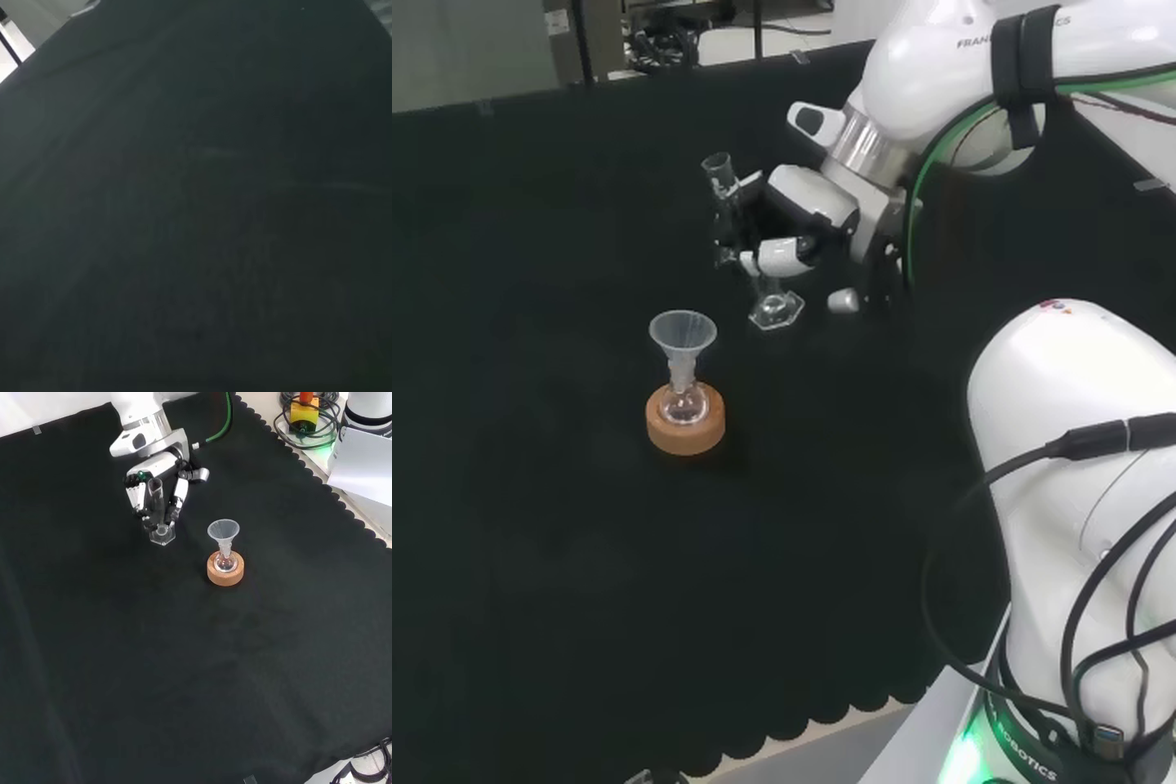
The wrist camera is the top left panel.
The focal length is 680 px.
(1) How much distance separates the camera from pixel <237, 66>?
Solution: about 16.2 inches
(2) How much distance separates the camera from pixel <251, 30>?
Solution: about 17.6 inches
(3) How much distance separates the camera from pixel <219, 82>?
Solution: about 15.9 inches
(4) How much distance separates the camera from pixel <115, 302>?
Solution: about 10.7 inches
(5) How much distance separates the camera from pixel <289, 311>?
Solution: about 8.7 inches
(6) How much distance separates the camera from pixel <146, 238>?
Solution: about 11.8 inches
